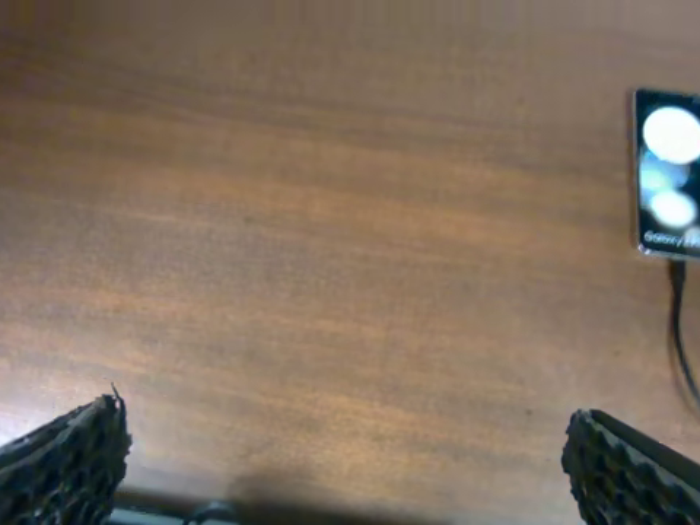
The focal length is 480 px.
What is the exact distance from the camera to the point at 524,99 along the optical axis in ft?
1.461

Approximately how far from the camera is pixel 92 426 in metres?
0.085

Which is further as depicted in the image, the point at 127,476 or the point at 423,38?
the point at 423,38

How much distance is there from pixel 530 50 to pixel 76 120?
43.7cm

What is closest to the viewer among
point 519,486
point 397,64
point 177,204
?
point 519,486

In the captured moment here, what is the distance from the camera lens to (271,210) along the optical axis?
411 mm

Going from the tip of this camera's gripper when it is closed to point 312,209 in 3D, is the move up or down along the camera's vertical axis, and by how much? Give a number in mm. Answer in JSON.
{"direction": "up", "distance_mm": 80}

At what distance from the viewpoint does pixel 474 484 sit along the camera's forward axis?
35.0 centimetres

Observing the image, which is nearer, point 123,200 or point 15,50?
point 123,200

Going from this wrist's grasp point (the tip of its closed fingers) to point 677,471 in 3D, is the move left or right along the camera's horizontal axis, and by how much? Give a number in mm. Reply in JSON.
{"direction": "right", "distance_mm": 47}

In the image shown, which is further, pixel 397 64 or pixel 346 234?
pixel 397 64

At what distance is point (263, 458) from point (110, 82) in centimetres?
36.8

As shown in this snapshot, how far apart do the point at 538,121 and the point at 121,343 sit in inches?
16.25

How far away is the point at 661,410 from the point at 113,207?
0.481m

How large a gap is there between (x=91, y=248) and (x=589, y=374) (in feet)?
1.387

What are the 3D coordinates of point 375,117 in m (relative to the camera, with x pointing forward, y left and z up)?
(0.438, -0.024, 0.134)

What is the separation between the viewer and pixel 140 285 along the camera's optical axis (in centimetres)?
39.2

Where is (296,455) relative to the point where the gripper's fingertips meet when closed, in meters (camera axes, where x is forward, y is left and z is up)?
(0.260, 0.040, -0.111)

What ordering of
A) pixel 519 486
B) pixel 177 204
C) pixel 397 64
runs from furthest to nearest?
pixel 397 64, pixel 177 204, pixel 519 486

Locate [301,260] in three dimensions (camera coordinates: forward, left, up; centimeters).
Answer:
(39.8, 4.1, 0.2)

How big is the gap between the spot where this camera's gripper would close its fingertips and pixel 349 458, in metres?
0.283

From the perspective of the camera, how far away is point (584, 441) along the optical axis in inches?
3.69

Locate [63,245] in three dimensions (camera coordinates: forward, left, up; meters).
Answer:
(0.401, 0.242, 0.014)

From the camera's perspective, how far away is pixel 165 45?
1.511ft

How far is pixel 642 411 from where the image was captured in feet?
1.198

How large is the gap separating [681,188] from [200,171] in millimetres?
430

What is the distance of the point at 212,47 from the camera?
46.0 cm
